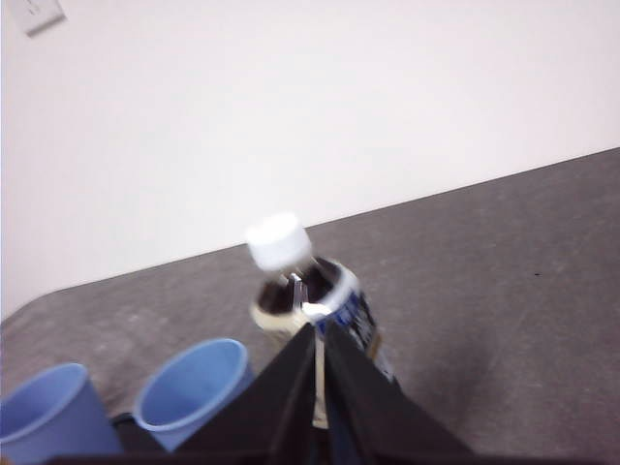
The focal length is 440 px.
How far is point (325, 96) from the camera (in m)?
0.700
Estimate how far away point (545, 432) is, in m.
0.300
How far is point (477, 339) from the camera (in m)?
0.401
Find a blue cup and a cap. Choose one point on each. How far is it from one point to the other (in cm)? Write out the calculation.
Blue cup: at (52, 417), depth ~ 33.4 cm
Cap: at (278, 241), depth ~ 22.6 cm
Gap in the image plane ~ 22.7 cm
Depth gap = 33.4 - 22.6 = 10.8 cm
Distance = sqrt(gap in the image plane**2 + depth gap**2) = sqrt(22.7**2 + 10.8**2) = 25.1 cm
